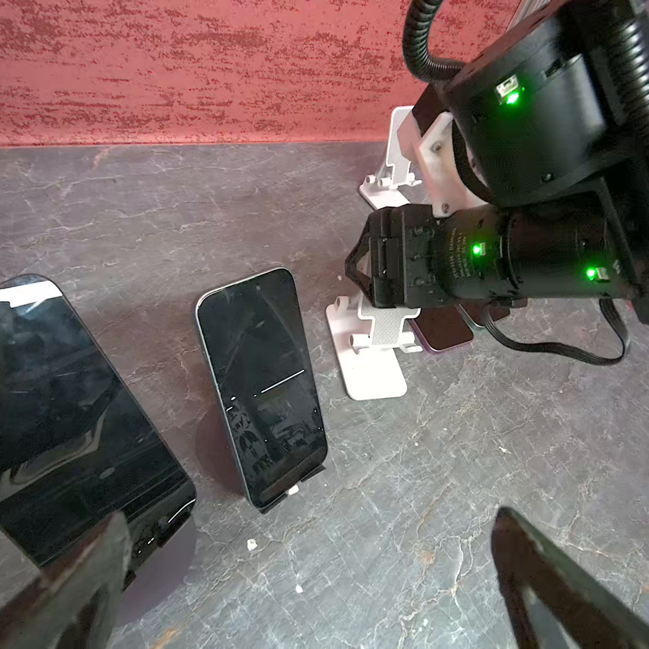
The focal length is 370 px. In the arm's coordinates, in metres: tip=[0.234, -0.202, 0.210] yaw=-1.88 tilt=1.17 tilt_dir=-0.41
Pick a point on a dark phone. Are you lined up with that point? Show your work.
Dark phone: at (442, 330)
Where the gripper would land, going straight down: (239, 598)
Offset right in the picture ~ 0.206 m
Offset up in the picture ~ 0.244 m
Picture right, in the arm's axes = (cos(yaw), sin(yaw)) = (cos(-1.88), sin(-1.88)) = (-0.304, -0.953)
Picture up, in the arm's axes = (-sin(yaw), cos(yaw)) = (0.953, -0.304)
Move = offset right * picture right + offset up * picture up = 0.206 * (-0.304, -0.953) + 0.244 * (0.953, -0.304) = (0.170, -0.270) m
New position = tip + move = (0.234, -0.202) + (0.170, -0.270) = (0.404, -0.472) m
Length of the move = sqrt(0.170**2 + (-0.270)**2) = 0.319 m
Lined up (within 0.02 m)? 0.319 >= 0.02, so no
